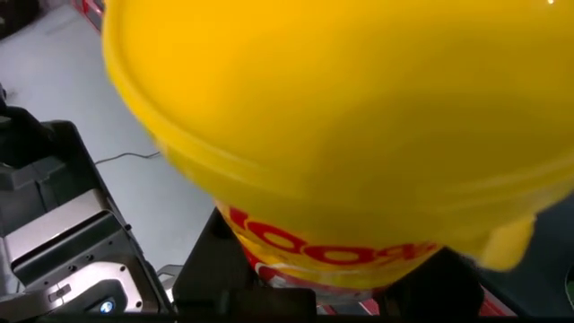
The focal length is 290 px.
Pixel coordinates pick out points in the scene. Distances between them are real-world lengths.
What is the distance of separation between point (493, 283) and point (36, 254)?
542 mm

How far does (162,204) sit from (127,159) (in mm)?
365

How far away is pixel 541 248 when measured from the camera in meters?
0.229

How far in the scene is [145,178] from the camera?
1.426 m

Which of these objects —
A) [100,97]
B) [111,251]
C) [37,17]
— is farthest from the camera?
[37,17]

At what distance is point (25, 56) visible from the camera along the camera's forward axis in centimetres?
202.2

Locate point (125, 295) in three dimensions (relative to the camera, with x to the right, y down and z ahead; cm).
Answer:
(-21.1, 17.5, 39.5)

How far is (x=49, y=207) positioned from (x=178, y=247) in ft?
2.727

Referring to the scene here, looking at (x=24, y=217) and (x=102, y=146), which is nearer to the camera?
(x=24, y=217)

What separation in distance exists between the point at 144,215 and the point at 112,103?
0.710m

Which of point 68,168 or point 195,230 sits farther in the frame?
point 195,230

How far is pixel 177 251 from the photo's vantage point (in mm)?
1224

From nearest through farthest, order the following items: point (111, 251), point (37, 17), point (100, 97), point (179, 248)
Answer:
point (111, 251)
point (179, 248)
point (100, 97)
point (37, 17)

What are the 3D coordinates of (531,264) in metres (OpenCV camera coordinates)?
(0.188, 0.076, 0.225)

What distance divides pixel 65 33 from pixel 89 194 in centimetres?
218.2

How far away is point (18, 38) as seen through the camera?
2.140m

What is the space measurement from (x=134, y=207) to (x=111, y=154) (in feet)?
1.030

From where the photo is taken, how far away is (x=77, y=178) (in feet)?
1.582

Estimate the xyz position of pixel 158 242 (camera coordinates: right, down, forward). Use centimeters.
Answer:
(-53.2, 33.4, 125.6)

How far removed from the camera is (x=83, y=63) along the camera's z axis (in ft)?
6.025

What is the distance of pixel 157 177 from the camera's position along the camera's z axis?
1.414 m

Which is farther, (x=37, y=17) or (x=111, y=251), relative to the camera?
(x=37, y=17)

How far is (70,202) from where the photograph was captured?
18.00 inches
